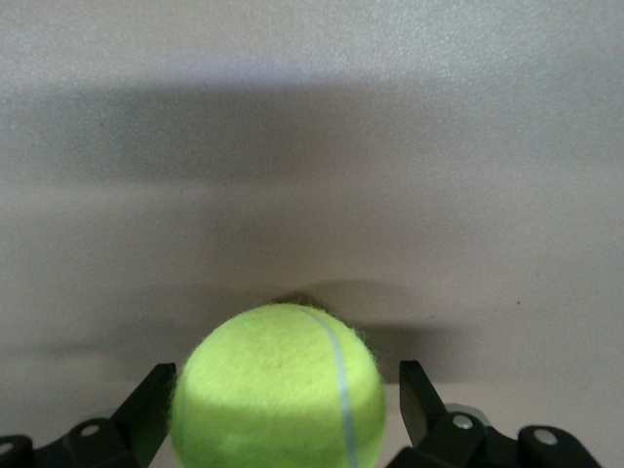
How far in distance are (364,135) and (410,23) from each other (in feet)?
0.109

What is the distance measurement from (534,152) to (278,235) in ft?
0.286

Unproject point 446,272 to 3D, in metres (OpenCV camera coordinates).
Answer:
(0.047, 0.013, 0.134)

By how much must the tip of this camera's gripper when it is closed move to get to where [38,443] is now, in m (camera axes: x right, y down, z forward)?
(-0.116, 0.036, 0.009)

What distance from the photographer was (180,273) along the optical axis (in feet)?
0.454

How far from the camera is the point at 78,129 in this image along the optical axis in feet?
0.398

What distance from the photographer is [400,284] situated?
5.36 inches

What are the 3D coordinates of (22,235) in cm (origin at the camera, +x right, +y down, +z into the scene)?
(-10.6, 0.0, 13.5)

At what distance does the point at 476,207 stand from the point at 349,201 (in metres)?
0.042

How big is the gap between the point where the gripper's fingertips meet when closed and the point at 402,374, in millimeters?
48

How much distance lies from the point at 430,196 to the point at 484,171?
0.72 inches

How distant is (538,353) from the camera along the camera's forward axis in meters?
0.144

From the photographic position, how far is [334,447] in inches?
4.15

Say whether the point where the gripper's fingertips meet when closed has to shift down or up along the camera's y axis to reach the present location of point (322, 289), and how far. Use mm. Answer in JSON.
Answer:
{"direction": "up", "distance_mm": 40}

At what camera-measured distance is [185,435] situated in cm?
10.9

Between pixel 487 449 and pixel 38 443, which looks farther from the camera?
pixel 38 443

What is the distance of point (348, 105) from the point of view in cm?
11.5

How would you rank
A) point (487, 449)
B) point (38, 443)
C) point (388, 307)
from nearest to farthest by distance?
point (487, 449) → point (388, 307) → point (38, 443)

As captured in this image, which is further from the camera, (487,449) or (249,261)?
(249,261)

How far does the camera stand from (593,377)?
0.147 m

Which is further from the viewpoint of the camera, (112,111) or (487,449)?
(112,111)

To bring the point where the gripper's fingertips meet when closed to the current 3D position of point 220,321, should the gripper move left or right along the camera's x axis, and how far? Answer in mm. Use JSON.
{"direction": "left", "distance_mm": 25}

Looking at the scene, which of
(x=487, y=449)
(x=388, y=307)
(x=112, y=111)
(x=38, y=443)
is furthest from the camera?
(x=38, y=443)

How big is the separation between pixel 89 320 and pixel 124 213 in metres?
0.050

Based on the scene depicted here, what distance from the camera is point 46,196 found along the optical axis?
0.130 metres

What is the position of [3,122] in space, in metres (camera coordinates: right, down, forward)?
(-0.101, -0.037, 0.121)
